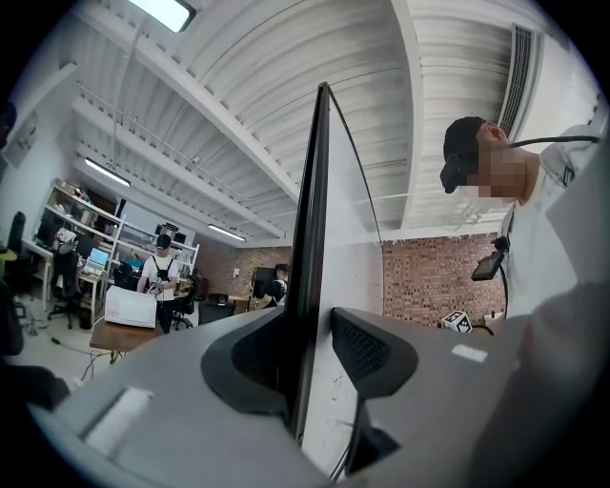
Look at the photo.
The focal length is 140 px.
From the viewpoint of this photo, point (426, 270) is 2.38 m away.
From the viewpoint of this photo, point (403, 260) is 2.68 m away.
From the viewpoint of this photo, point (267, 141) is 1.61 m away.
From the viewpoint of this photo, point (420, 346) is 0.05 m away.
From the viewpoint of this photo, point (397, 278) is 2.60 m away.
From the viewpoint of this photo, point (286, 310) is 0.09 m away.
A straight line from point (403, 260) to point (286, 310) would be 3.26 m long.
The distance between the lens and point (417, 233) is 2.71 m.
